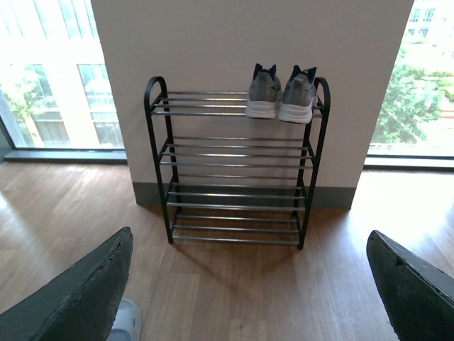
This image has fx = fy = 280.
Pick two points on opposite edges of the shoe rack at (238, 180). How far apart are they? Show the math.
True span ≈ 52.6 cm
Edges: (153, 162), (319, 163)
Span in pixels = √((319 - 153)² + (163 - 162)²) = 166 px
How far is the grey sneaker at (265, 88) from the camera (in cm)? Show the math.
True span ≈ 11.7 cm
Edges: (261, 117), (269, 69)
Span in pixels = √((269 - 261)² + (117 - 69)²) = 49 px
Distance = focal length · true span / span in pixels = 280 · 11.7 / 49 = 66.9 cm
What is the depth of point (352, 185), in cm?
115.9
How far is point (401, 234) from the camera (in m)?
1.03
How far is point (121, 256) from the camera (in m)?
0.09
